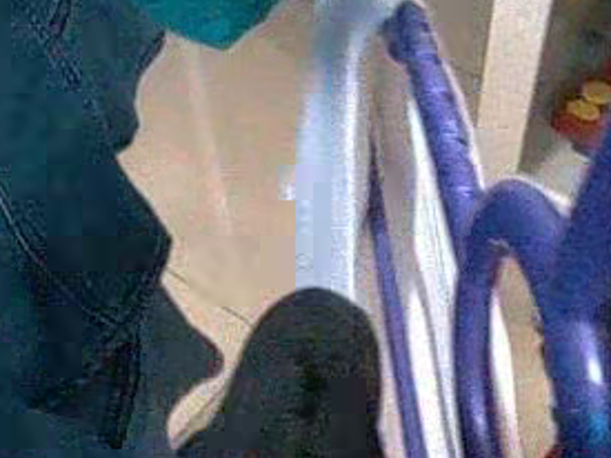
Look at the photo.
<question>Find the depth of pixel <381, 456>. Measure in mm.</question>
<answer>72</answer>
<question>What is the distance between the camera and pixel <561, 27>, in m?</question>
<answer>0.947</answer>
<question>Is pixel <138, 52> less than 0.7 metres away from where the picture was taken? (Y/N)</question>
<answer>Y</answer>
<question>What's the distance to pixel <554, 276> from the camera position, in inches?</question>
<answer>2.6</answer>
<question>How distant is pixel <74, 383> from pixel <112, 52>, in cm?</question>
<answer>13.6</answer>
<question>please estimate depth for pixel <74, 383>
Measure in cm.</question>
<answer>37.1</answer>
